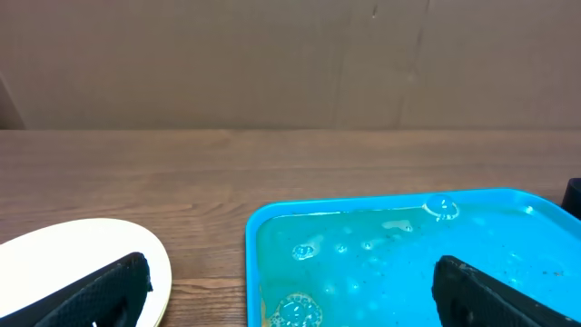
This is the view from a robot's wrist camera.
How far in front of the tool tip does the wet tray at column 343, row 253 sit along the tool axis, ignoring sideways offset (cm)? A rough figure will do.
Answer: 17 cm
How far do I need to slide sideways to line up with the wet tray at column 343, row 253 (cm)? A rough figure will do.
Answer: 6 cm to the right
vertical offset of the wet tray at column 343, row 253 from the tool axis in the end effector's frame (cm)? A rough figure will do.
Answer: 16 cm down
